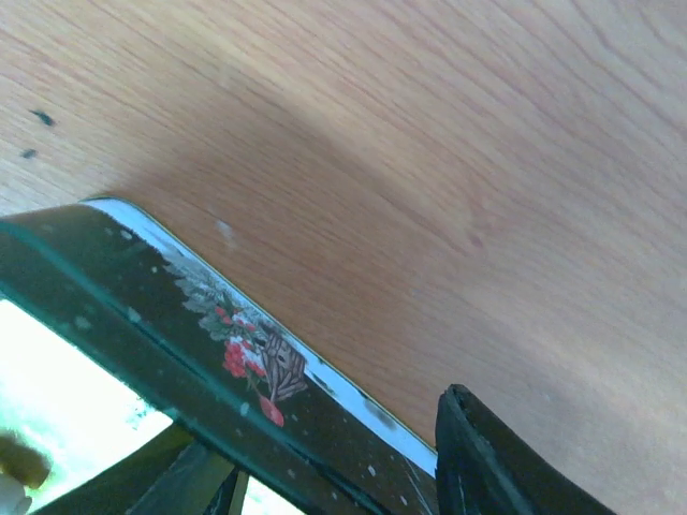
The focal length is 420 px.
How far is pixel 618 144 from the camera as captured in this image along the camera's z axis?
4.37 inches

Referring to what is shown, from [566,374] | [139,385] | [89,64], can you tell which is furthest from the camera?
[566,374]

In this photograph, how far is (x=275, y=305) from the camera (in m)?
0.117

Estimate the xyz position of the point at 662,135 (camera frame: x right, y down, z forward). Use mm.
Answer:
(85, -32, 111)

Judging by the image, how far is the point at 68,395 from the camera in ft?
0.393

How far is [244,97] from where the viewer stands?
10.5cm

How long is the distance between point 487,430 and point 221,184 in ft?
0.274

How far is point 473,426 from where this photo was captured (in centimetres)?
7.0

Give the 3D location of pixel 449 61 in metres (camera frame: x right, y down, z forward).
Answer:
(0.027, -0.049, 0.105)

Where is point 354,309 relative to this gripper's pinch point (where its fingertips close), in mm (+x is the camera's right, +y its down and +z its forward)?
(2, -17, 23)

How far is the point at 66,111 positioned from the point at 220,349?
7.3cm

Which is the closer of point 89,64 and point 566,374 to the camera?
point 89,64

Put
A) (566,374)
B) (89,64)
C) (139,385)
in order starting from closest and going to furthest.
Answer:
(139,385), (89,64), (566,374)

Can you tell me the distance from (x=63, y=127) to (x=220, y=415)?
8.4 cm

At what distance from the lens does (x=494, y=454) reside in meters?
0.062

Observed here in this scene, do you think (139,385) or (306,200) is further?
(306,200)

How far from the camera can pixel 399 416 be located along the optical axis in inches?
5.01

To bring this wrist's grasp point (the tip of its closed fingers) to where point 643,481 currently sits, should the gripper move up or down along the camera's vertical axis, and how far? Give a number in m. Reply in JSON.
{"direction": "down", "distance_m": 0.041}

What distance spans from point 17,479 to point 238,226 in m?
0.104

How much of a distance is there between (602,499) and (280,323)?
0.399 ft

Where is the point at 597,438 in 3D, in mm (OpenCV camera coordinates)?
(81, 58, 132)

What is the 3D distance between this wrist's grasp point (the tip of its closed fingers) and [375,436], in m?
0.022

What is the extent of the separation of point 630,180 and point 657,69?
0.028m

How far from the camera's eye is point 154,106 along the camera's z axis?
104 mm

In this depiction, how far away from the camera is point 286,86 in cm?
10.4

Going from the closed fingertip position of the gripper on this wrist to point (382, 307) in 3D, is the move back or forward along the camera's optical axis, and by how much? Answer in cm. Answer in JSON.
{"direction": "forward", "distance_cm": 2.3}

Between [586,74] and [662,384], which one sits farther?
[662,384]
